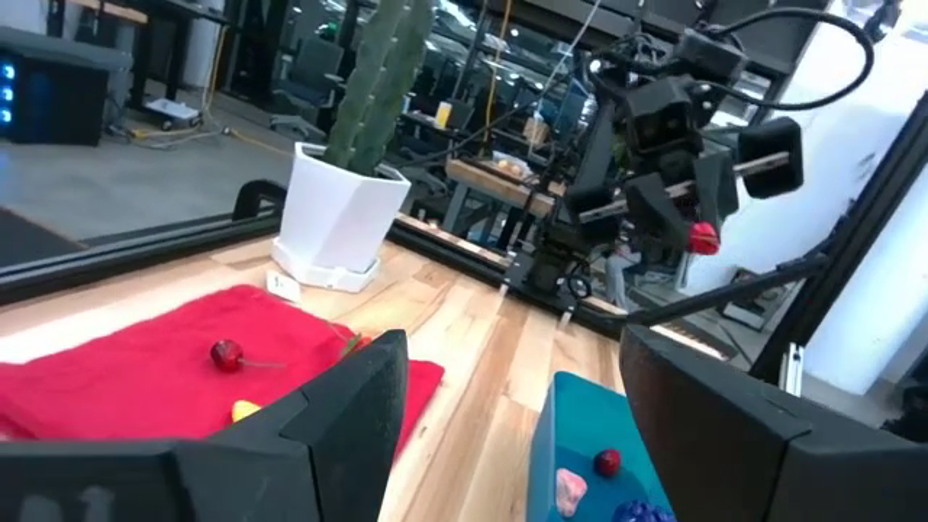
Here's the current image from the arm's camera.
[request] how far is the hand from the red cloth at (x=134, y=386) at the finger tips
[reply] 31.6 cm
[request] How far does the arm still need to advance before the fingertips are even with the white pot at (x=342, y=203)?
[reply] 40.6 cm
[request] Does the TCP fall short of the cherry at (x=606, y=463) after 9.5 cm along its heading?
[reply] yes
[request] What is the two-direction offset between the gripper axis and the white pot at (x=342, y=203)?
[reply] 14.9 cm to the left / 5.6 cm down
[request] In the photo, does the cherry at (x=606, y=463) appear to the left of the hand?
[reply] no
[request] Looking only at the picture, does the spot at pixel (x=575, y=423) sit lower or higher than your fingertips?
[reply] lower
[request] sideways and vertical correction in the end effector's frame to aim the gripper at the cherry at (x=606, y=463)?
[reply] 11.1 cm to the right / 25.0 cm down
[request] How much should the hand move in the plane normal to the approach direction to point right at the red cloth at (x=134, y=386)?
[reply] 23.5 cm to the left / 12.7 cm down
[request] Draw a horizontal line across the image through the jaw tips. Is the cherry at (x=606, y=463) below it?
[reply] yes
